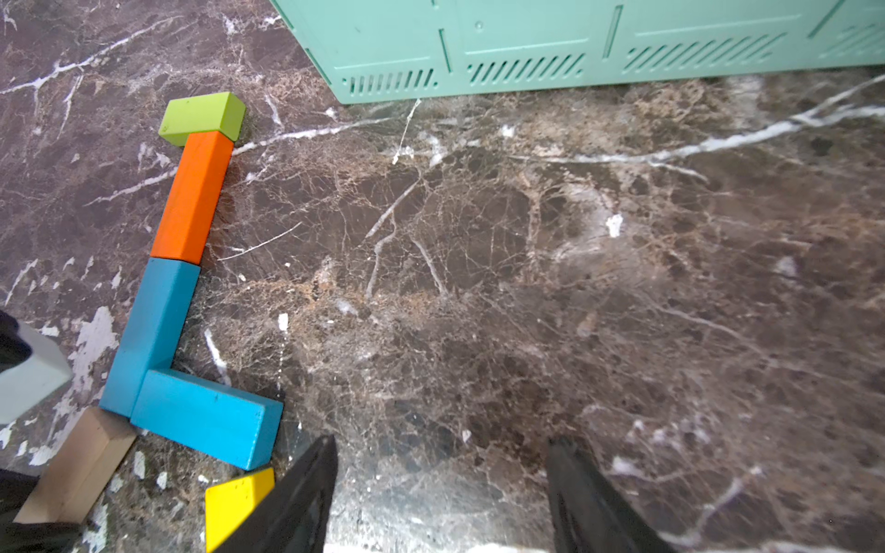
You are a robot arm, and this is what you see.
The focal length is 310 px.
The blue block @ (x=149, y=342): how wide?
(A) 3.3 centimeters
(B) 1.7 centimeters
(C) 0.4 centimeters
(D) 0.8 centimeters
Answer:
(A)
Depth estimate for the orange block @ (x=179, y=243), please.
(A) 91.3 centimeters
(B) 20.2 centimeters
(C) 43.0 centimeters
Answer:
(B)
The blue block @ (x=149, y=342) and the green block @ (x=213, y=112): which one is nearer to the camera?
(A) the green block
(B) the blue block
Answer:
(B)
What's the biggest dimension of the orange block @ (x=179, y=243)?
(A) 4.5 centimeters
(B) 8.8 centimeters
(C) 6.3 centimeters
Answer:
(B)
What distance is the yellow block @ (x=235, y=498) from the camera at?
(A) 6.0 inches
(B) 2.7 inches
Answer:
(A)
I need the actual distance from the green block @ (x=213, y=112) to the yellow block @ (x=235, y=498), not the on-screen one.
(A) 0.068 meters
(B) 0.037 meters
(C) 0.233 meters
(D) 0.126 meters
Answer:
(C)
